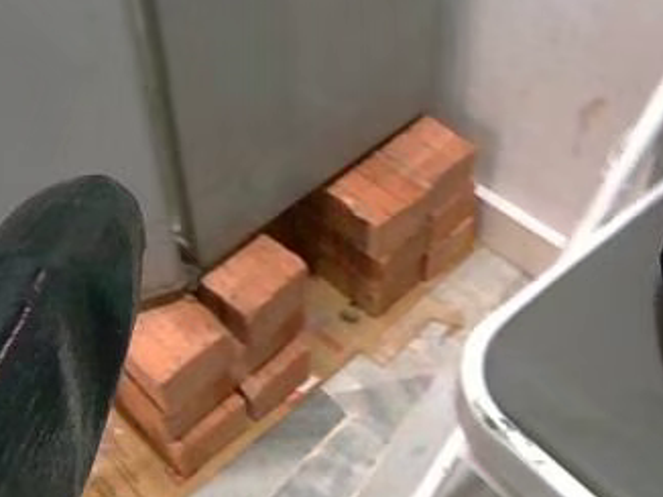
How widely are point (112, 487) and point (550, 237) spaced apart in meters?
0.59

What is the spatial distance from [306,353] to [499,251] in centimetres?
31.5

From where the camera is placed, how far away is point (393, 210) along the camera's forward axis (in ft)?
3.04

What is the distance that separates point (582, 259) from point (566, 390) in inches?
4.52

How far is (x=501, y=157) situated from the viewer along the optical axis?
3.383 ft

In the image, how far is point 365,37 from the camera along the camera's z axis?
0.83 metres

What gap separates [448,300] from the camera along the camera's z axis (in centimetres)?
107.6

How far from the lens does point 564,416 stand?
521mm

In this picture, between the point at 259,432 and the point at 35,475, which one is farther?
the point at 259,432

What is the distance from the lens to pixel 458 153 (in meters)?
0.98

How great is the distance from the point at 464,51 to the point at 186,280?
1.398 feet

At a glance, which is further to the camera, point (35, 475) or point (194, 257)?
point (194, 257)

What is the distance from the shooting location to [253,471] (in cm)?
93.6

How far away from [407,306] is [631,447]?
57.0cm

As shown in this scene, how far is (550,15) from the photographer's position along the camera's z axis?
860 mm

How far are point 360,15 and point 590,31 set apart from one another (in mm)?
241

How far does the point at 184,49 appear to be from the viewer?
0.65 metres

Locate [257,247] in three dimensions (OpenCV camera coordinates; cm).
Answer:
(-7.8, -0.3, 88.0)

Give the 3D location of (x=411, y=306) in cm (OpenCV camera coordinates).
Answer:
(10.3, 7.2, 106.9)

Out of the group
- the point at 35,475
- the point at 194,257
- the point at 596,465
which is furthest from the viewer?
the point at 194,257

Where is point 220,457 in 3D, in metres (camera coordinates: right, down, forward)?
(-0.123, 0.229, 0.943)

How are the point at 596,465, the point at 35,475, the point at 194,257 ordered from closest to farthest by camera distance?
1. the point at 35,475
2. the point at 596,465
3. the point at 194,257
